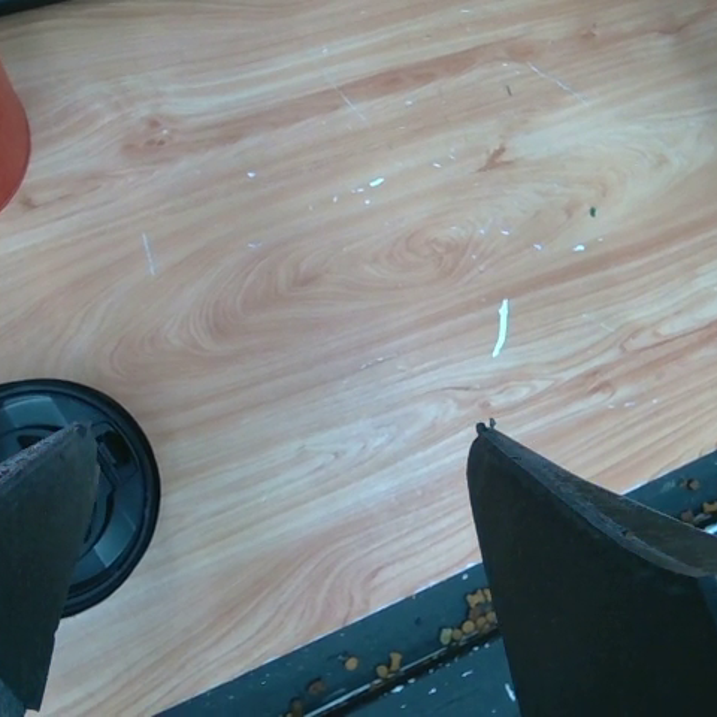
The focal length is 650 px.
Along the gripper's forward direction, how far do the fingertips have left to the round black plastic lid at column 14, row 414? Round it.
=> roughly 6 centimetres
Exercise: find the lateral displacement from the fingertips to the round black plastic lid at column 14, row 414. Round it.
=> 11 centimetres to the left
